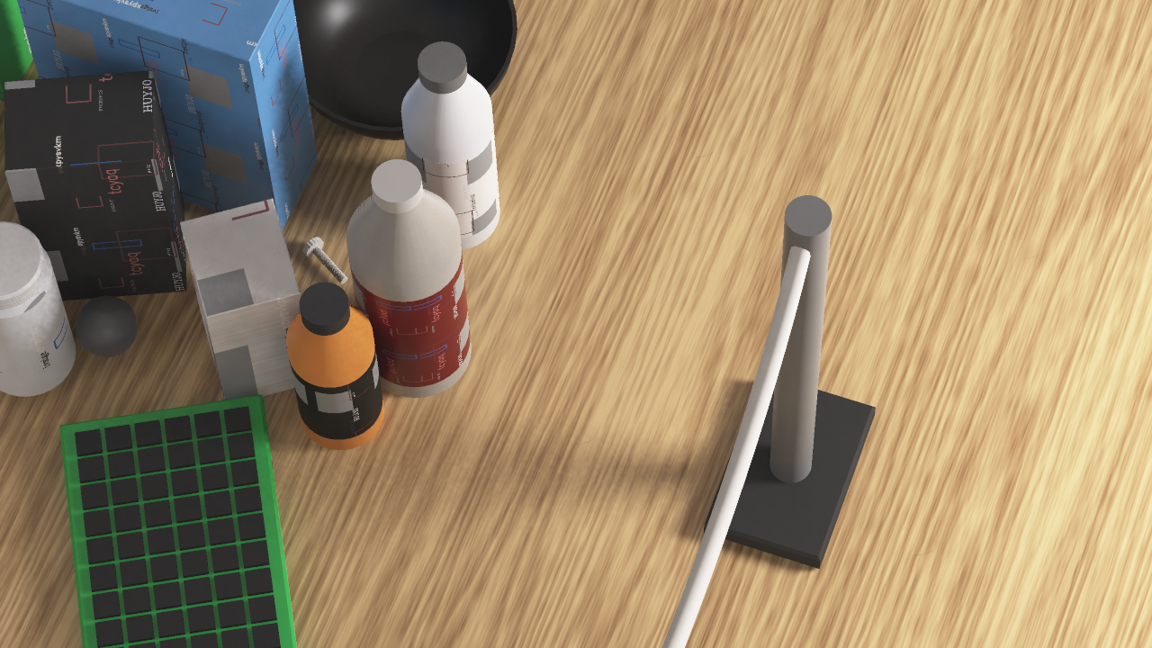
**Question:** From where this photo was taken, how far away is the point at [284, 418]? Report lengths in feet.
**Answer:** 7.6

**Question:** How far away does the bottle at [454, 139] sit from the point where this was shot? Report lengths in feet.
**Answer:** 7.4

**Question:** What's the distance from my viewpoint to the bowl at [385, 49]? Report lengths in feet.
**Answer:** 8.0

**Question:** How far is the ball at [106, 326] from the bolt at [318, 251]? Report lengths in feet.
**Answer:** 0.5

**Question:** Between the bowl at [385, 49] and the bottle at [454, 139], what's the distance? Report lengths in feet.
**Answer:** 0.7

